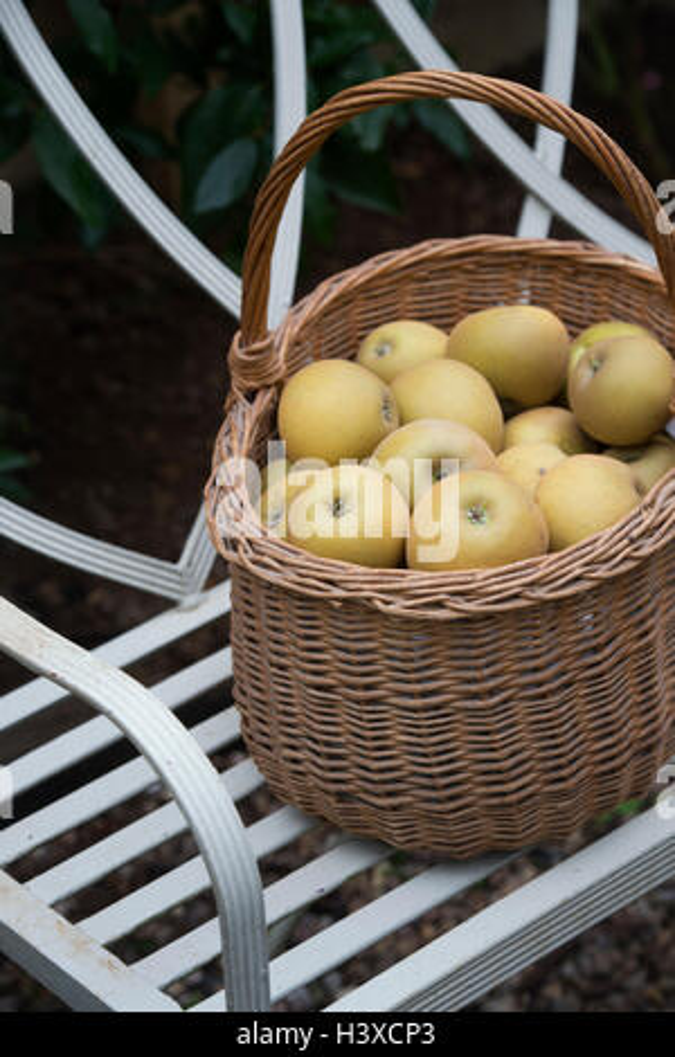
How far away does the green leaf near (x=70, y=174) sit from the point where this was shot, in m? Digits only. 1.759
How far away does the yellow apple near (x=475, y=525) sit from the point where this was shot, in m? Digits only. 1.316
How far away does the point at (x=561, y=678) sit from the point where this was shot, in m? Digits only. 1.307
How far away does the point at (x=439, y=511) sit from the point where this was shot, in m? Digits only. 1.321
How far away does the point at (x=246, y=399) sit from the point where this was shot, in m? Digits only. 1.461
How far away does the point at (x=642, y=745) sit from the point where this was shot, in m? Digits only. 1.361
